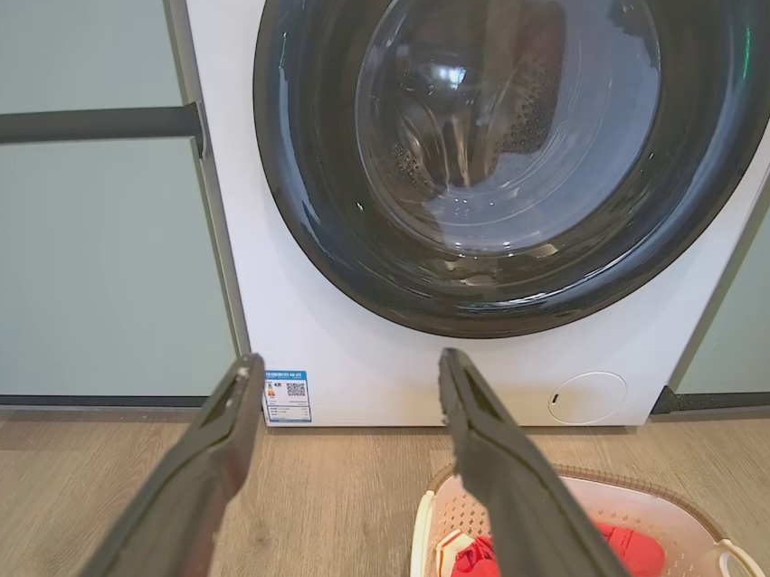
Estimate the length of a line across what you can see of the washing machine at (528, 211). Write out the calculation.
Actual size ≈ 59.8 cm
Edge pixels: (223, 211), (750, 211)
Size in the image = 750 − 223 = 527 px
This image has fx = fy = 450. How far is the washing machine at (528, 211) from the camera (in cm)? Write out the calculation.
Distance = focal length × actual size / size in the image = 450 × 59.8 / 527 = 51.1 cm
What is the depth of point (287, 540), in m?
0.583
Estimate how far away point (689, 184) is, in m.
0.442
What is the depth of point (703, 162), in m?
0.428
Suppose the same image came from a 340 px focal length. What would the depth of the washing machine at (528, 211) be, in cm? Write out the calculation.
Distance = focal length × actual size / size in the image = 340 × 59.8 / 527 = 38.6 cm
